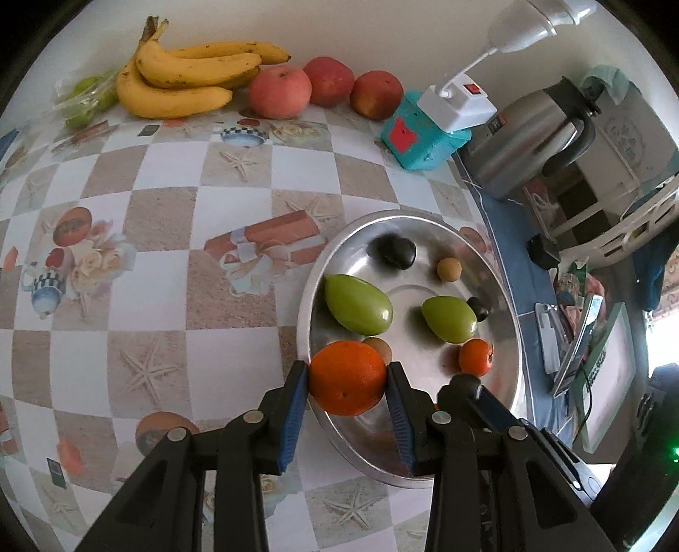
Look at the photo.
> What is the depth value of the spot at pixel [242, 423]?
approx. 7.2 centimetres
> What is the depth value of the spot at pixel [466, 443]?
approx. 6.2 centimetres
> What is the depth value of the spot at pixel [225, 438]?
approx. 6.4 centimetres
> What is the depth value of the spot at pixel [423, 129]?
approx. 23.8 centimetres
